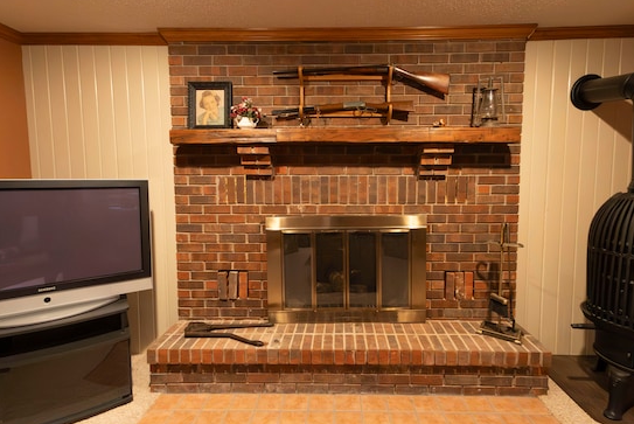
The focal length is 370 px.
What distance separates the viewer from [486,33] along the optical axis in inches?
89.0

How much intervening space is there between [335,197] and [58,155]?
193 centimetres

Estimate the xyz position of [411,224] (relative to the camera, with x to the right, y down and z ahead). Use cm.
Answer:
(63, 8, 241)

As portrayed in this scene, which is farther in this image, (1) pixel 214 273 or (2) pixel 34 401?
(1) pixel 214 273

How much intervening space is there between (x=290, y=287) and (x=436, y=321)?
1.01m

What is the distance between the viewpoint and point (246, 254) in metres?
2.56

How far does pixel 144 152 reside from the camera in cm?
258

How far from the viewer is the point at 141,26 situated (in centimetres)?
233

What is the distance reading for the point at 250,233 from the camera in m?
2.56

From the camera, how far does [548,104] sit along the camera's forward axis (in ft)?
7.70

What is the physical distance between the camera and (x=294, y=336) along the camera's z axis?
7.57ft

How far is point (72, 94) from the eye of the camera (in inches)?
100

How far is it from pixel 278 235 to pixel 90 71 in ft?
5.51

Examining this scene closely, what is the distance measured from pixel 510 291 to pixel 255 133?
1.95 metres

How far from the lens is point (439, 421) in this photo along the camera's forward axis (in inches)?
76.0

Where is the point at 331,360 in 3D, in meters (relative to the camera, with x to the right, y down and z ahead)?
(0.08, 0.85, 2.16)

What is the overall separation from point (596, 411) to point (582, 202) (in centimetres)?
126

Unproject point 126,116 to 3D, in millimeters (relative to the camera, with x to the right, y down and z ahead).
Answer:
(-1294, -656, 2548)

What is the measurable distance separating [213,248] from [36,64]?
171 centimetres

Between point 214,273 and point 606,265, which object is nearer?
point 606,265

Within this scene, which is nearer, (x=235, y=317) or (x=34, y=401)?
(x=34, y=401)
